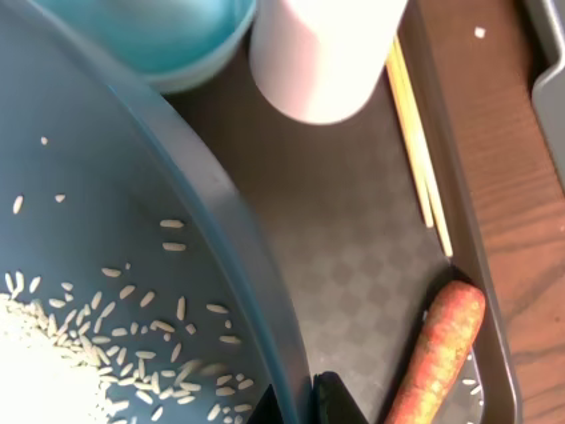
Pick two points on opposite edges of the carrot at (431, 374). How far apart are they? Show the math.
Real size: about 2.3 cm
Opposite edges: (409, 366), (452, 383)
Size in the image = sqrt((452 - 409)^2 + (383 - 366)^2) = 46 px
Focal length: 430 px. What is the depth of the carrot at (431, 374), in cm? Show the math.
Distance = focal length * real size / size in the image = 430 * 2.3 / 46 = 21.5 cm
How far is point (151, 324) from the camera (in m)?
0.119
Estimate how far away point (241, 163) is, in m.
0.244
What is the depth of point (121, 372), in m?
0.124
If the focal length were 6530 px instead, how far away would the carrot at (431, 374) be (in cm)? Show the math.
Distance = focal length * real size / size in the image = 6530 * 2.3 / 46 = 326.5 cm
